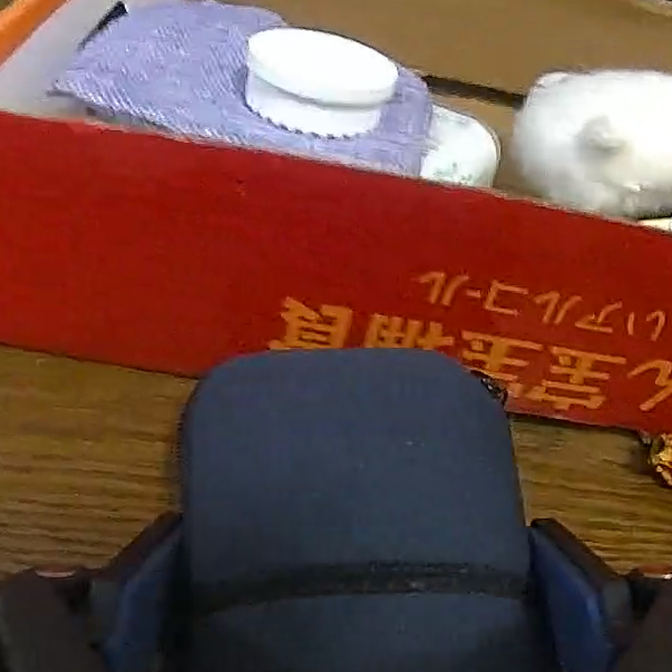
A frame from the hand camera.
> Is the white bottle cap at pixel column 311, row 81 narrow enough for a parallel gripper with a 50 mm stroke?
Yep
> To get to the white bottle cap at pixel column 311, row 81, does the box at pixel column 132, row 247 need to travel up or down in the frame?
up
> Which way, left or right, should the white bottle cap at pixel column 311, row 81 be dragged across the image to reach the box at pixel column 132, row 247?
left
